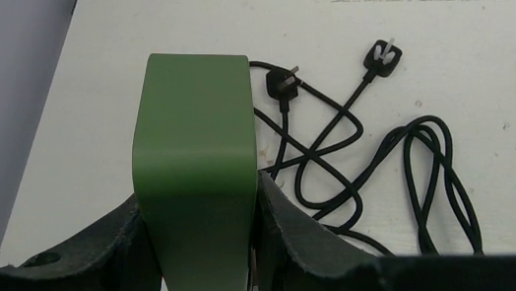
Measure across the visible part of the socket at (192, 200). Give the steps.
Physical size ≈ 3.1 cm
Endpoints: (137, 200), (255, 200)
Apparent size = 255 - 137 = 118 px
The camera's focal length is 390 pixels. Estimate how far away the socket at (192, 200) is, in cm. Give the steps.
Depth = focal length · physical size / apparent size = 390 · 3.1 / 118 = 10.2 cm
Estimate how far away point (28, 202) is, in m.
0.459
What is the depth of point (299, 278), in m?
0.061
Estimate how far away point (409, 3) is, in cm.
48.2
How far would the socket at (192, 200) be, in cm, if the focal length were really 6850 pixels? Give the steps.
Depth = focal length · physical size / apparent size = 6850 · 3.1 / 118 = 180.0 cm
